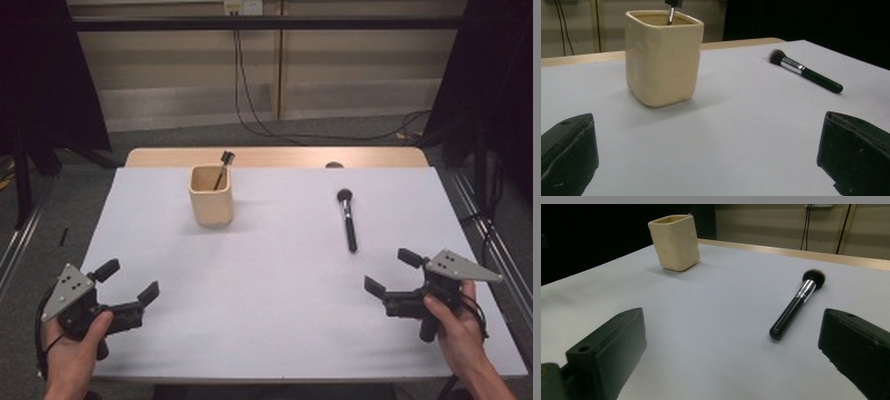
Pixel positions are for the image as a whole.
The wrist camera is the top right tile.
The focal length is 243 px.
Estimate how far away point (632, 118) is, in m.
0.298
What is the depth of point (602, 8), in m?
1.406
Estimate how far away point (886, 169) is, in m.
0.065
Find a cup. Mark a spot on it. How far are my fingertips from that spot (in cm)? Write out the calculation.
Where the fingertips would meet: at (704, 122), depth ≈ 11.4 cm
Cup: at (664, 57), depth ≈ 28.1 cm
Ahead = object depth - fingertip depth = 28.1 - 11.4 = 16.7 cm
Right of the fingertips ≈ -3.3 cm
Down from the fingertips ≈ -6.5 cm
Straight-line distance = √(ahead² + right² + down²) = √(16.7² + (-3.3)² + (-6.5)²) = 18.2 cm
